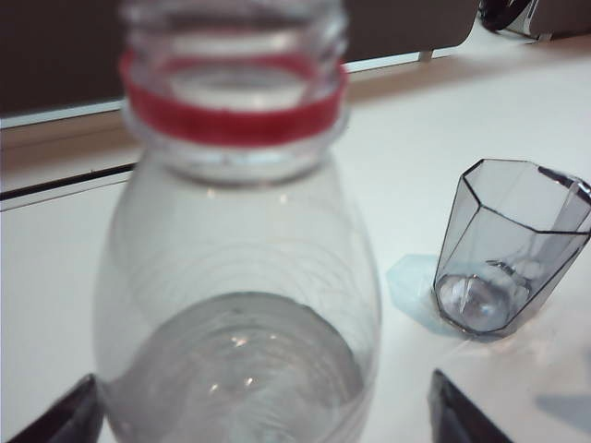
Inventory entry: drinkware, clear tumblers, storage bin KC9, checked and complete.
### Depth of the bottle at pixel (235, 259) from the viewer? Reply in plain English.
Along the camera's viewing axis, the bottle at pixel (235, 259) is 13.1 in out.

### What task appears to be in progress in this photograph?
The gripper appears to be grasping or holding a transparent bottle, possibly in order to pour from it.

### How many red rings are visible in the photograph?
There is one red ring visible.

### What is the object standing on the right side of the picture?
It is a transparent, faceted drinking cup.

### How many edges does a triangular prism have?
A triangular prism has nine edges.

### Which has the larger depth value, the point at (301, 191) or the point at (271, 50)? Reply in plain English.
Comparing the point at (301, 191) with the point at (271, 50), the object at greater depth is the point at (271, 50).

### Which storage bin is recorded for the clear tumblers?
The clear tumblers are recorded in storage bin KC9.

